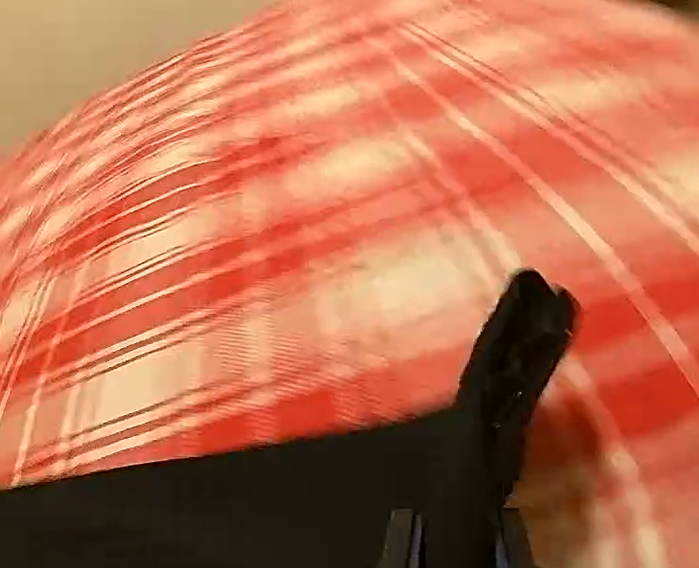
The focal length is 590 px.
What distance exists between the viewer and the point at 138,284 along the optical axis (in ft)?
1.31

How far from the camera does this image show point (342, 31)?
0.79 metres

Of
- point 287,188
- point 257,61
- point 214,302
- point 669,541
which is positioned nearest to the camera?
point 669,541

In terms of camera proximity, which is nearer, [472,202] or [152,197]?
[472,202]

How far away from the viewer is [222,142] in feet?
1.85

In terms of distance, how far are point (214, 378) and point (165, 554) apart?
97mm

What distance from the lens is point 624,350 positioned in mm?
200

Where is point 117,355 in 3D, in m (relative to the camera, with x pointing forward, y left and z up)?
(0.336, 0.142, -0.038)

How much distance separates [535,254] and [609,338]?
6.3cm

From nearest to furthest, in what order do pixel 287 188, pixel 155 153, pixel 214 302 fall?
pixel 214 302
pixel 287 188
pixel 155 153

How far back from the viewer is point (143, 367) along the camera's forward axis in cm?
31.5

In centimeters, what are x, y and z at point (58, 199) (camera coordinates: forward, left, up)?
(69.0, 37.6, 11.9)

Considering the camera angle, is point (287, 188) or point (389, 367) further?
point (287, 188)

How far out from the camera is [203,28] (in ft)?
6.94

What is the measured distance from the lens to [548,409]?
0.639 ft

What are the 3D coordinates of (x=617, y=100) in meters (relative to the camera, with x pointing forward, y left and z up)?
(0.355, -0.173, 0.130)

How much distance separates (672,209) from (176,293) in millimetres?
287

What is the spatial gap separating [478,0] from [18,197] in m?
0.76

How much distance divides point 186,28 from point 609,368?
7.540 ft

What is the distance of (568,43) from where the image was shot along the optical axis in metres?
0.48

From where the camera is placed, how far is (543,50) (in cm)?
47.5

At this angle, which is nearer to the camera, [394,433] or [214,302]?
[394,433]

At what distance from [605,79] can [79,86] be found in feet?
7.43
